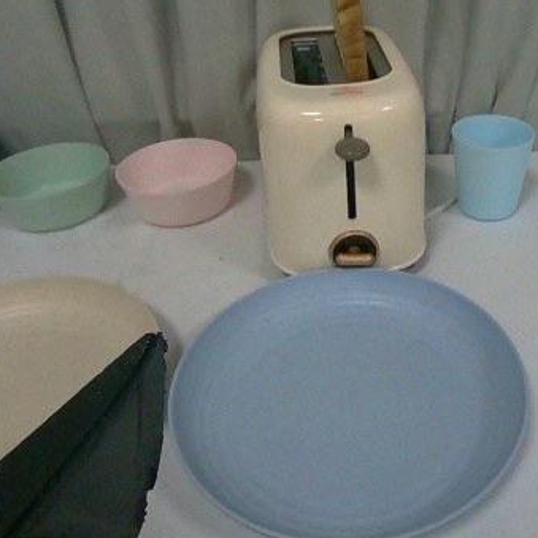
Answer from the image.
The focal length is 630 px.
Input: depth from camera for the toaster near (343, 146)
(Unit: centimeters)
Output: It's about 44.0 cm away.
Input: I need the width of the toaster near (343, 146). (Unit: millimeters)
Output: Best guess: 125 mm.
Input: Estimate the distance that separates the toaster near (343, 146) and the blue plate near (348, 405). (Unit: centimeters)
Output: About 17.3 cm apart.
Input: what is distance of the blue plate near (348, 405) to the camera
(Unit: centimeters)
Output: Its depth is about 41.3 cm.
